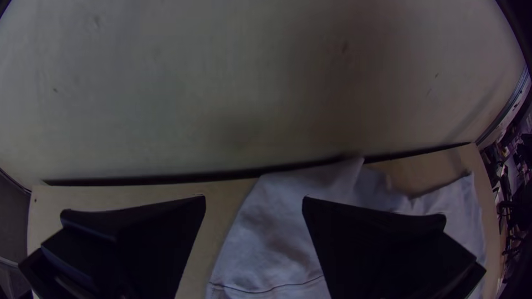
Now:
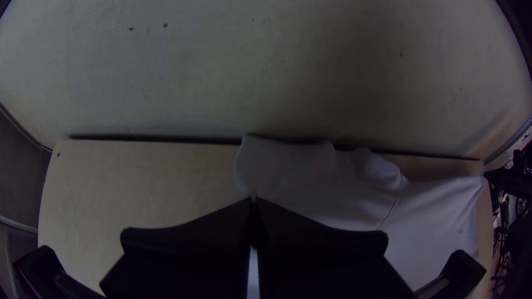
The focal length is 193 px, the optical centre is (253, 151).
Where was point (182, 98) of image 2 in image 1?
[115, 146]
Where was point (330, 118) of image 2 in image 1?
[272, 142]
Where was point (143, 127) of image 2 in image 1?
[96, 173]
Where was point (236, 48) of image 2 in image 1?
[138, 92]
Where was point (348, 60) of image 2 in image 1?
[267, 74]
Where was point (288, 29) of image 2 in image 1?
[178, 58]
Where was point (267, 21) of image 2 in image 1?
[154, 57]
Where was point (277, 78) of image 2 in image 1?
[192, 113]
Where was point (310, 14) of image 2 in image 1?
[196, 33]
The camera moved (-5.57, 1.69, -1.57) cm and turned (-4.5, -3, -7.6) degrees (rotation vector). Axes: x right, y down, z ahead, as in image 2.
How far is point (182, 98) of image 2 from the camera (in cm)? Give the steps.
Match in image 1: (115, 146)
Lens distortion: too large to triangulate
Depth by eye ≈ 17.5 cm
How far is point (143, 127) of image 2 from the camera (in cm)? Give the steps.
Match in image 1: (96, 173)
Lens distortion: too large to triangulate
Depth by eye ≈ 21.4 cm
